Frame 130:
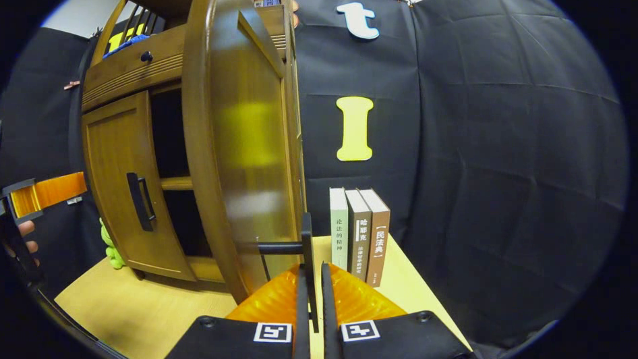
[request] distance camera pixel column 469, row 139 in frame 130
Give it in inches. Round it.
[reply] 30
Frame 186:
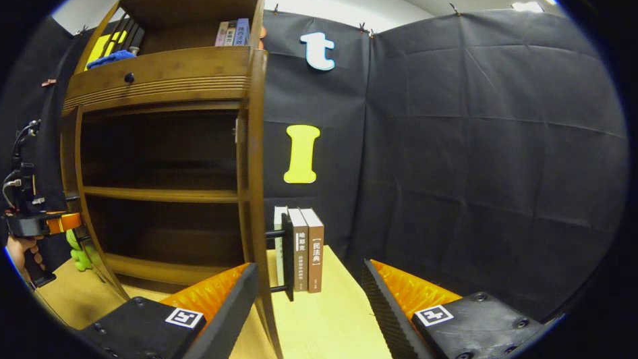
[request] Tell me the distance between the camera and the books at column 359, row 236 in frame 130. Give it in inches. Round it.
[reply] 20
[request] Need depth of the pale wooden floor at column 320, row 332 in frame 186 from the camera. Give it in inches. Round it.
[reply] 18
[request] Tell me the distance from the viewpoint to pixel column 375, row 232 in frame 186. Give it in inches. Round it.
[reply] 47
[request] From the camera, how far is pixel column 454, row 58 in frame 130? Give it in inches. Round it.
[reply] 28
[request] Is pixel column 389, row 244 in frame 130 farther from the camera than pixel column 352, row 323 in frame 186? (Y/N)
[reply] Y
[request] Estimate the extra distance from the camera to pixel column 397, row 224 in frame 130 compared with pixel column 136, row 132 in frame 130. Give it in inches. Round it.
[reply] 35
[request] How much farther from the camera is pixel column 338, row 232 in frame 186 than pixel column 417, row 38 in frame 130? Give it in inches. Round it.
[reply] 17
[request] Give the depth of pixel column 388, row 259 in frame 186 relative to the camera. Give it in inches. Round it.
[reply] 44
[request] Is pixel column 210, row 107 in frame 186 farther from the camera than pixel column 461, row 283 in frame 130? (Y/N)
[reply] N
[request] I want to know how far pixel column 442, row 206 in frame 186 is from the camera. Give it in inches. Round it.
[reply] 33
